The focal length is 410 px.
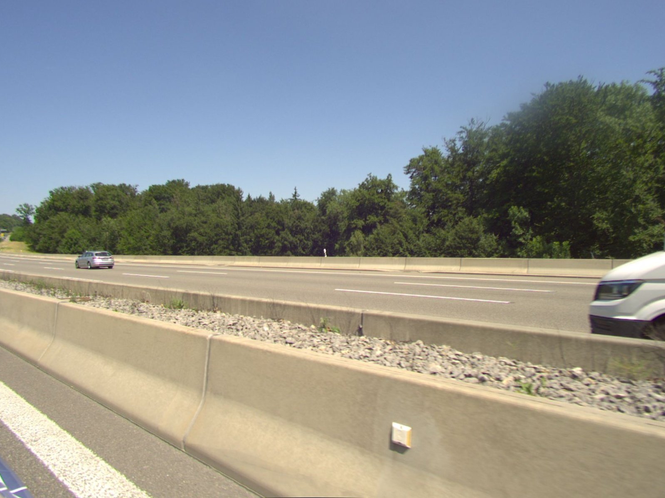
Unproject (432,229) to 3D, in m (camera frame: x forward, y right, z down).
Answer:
(58.72, 14.00, -2.69)

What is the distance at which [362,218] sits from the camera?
7105 centimetres

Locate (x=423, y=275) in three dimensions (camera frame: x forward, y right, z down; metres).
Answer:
(22.03, 4.76, 1.35)

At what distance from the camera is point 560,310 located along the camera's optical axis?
9557mm

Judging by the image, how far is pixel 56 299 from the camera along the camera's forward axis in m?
7.90

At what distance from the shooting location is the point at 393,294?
13.1m

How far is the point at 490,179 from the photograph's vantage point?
53.1m

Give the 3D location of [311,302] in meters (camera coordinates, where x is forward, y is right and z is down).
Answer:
(11.08, -0.56, 1.41)

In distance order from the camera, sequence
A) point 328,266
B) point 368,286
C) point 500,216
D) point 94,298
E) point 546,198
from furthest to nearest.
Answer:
1. point 500,216
2. point 546,198
3. point 328,266
4. point 368,286
5. point 94,298

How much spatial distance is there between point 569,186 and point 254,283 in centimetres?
4064

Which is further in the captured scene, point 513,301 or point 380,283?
point 380,283

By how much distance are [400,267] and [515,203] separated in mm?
31601

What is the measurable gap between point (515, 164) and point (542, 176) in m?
4.49

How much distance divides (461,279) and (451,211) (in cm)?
4877

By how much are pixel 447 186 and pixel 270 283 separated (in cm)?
5508

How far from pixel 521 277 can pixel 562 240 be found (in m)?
30.5

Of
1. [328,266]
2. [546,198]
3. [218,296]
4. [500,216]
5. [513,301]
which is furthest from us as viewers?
[500,216]

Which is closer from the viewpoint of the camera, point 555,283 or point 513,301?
point 513,301

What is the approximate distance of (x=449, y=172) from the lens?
66801mm

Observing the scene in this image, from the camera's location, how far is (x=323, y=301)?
38.2ft

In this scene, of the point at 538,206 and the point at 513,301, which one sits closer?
the point at 513,301

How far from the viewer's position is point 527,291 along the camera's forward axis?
536 inches

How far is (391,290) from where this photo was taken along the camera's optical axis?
14385 mm
